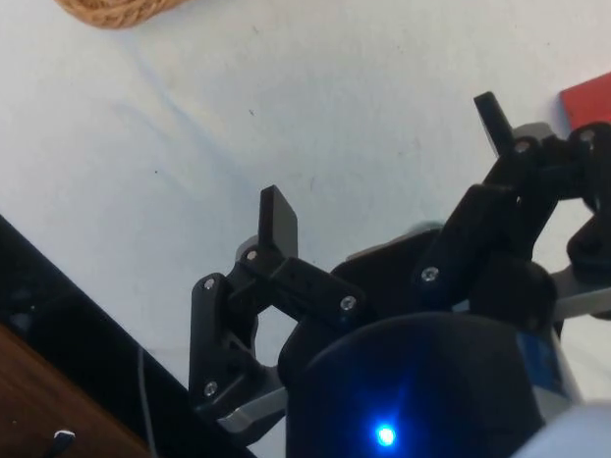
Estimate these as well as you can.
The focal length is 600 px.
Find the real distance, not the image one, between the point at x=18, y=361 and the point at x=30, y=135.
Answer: 44.4cm
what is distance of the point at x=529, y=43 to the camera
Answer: 42.1cm
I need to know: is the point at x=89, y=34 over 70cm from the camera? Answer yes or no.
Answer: No
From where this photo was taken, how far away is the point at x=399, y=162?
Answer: 49.9cm
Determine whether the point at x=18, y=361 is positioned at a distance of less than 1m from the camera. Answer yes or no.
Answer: Yes
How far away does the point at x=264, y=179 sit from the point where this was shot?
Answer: 52.5cm
